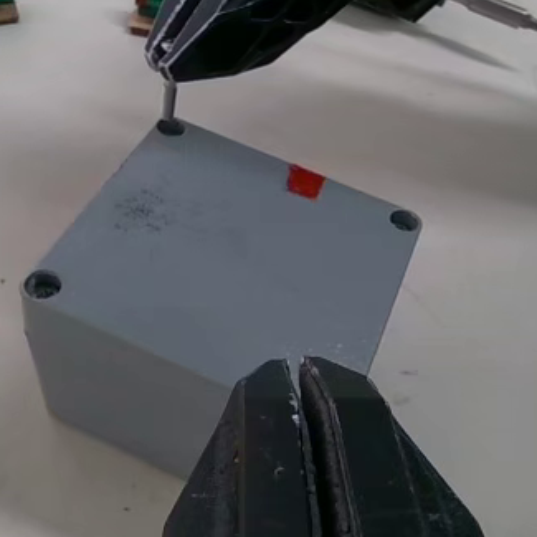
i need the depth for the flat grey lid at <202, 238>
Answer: 150 millimeters.
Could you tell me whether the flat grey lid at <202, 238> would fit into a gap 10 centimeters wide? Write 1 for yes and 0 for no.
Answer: 1
